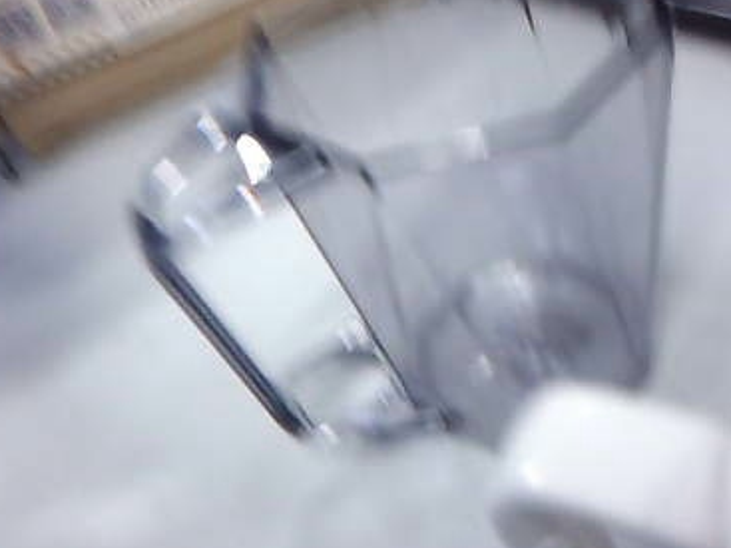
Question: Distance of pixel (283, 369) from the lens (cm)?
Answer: 25.5 cm

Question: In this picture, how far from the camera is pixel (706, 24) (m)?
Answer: 0.285 m

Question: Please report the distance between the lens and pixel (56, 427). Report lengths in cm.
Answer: 26.6 cm

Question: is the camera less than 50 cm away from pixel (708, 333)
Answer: Yes

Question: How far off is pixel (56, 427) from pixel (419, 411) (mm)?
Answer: 108 mm

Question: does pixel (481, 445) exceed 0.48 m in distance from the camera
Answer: No

